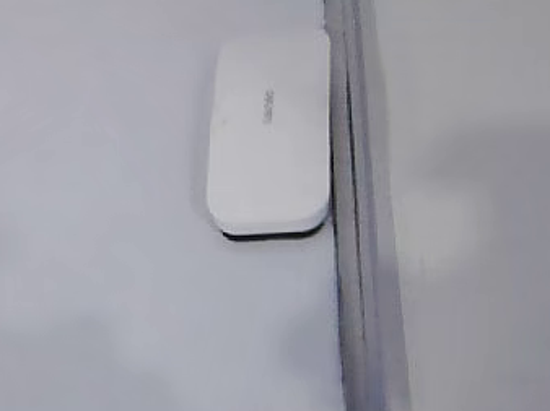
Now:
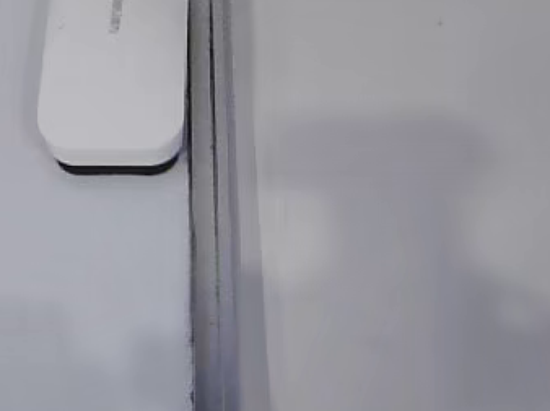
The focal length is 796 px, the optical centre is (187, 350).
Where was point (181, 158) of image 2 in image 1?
[327, 222]
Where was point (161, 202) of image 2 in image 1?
[311, 262]
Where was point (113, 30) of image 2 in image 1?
[266, 120]
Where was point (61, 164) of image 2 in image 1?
[225, 234]
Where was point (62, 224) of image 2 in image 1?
[228, 284]
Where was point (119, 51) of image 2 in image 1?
[271, 137]
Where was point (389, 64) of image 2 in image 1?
[515, 125]
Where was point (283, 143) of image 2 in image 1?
[418, 203]
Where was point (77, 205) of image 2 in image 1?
[239, 267]
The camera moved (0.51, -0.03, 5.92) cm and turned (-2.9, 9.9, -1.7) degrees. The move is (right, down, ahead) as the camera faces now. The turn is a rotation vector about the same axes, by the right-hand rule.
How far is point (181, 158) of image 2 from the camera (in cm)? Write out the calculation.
Same point in image 1: (327, 222)
Lens distortion: small
With the camera's turn undone = (327, 222) rotated by (2.9, -9.9, 1.7) degrees = (193, 185)
Disparity in y = 185 - 158 = 27 px
Pixels from centre = 185 - 350 = -165 px
Depth = (focal length * move down - pixels from centre * move ahead) / disparity = (796 * (-0.03) - (-165) * 5.92) / 27 = (-23.88 - (-976.8)) / 27 = 952.92 / 27 = 35.3 cm
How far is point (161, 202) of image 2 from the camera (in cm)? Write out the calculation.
Same point in image 1: (311, 262)
Lens distortion: small
With the camera's turn undone = (311, 262) rotated by (2.9, -9.9, 1.7) degrees = (176, 224)
Disparity in y = 224 - 202 = 22 px
Pixels from centre = 224 - 350 = -126 px
Depth = (focal length * move down - pixels from centre * move ahead) / disparity = (796 * (-0.03) - (-126) * 5.92) / 22 = (-23.88 - (-745.92)) / 22 = 722.04 / 22 = 32.8 cm
